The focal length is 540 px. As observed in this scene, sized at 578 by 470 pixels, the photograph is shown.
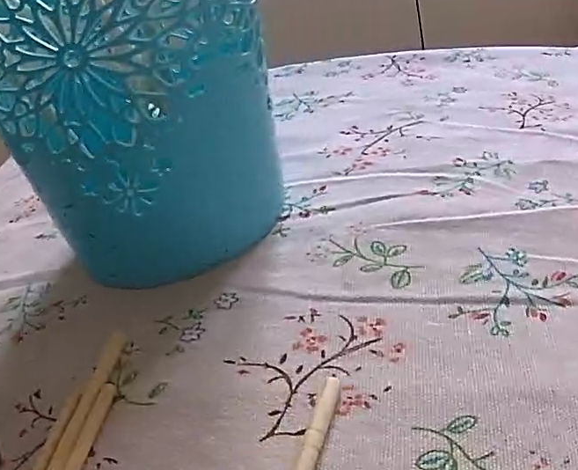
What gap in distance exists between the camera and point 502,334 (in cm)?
15.6

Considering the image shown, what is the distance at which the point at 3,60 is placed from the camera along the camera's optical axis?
157 mm

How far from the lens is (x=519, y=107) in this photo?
29.2cm

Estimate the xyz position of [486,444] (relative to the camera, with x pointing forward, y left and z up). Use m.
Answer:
(0.125, -0.052, -0.052)

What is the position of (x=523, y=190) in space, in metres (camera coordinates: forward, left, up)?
(0.221, -0.101, 0.024)

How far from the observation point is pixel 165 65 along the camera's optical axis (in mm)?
170

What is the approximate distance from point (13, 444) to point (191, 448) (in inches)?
2.74

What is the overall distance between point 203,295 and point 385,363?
0.08 m

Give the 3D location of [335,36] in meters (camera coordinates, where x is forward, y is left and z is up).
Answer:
(1.160, -0.103, 0.452)

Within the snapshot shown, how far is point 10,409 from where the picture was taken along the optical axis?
0.569ft

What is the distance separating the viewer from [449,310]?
0.561 ft

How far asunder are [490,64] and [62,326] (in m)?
0.32

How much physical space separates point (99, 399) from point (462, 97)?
26.6cm

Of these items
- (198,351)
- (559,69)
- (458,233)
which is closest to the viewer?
(198,351)

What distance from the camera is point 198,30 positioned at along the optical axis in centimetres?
17.2

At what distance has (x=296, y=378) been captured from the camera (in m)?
0.16

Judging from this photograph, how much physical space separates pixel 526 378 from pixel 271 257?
4.35 inches

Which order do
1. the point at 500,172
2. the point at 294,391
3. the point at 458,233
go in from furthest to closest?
1. the point at 500,172
2. the point at 458,233
3. the point at 294,391

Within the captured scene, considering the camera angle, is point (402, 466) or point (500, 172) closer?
point (402, 466)

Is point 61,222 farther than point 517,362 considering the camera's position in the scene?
Yes

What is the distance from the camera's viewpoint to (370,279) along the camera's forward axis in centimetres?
19.2

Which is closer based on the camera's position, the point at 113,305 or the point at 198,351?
the point at 198,351
